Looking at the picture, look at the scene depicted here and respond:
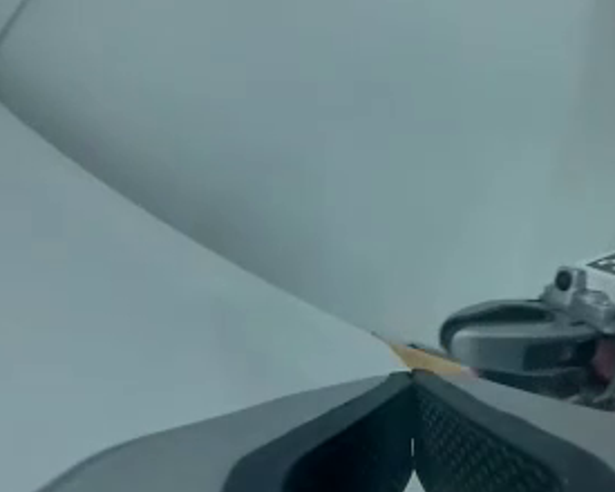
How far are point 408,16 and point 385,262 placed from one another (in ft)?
1.845

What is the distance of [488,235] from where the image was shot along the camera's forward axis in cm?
86.6

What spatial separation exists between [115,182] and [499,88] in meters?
0.880

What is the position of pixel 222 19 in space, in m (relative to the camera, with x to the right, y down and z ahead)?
(-0.165, -0.385, 0.518)

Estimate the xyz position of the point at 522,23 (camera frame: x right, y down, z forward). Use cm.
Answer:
(54.3, -58.8, 64.9)

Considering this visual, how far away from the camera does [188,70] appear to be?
538 mm

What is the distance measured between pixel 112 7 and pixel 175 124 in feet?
0.739

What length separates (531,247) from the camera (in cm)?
95.0

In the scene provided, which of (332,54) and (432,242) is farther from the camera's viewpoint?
(432,242)

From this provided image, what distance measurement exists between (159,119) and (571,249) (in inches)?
53.88

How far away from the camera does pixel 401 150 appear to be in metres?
0.698

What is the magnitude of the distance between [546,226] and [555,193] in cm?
12.0

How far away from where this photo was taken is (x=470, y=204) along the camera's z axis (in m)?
0.806

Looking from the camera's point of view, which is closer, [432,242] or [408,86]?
[408,86]

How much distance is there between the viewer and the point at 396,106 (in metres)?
0.658

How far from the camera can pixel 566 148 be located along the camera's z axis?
0.847m

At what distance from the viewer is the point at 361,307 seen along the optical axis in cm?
81.2

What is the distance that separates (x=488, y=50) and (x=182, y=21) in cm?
68.5

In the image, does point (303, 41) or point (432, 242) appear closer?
point (303, 41)

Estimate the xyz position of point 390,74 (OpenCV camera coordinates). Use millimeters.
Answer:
(161, -356, 629)

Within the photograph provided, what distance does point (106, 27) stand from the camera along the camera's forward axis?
18.64 inches
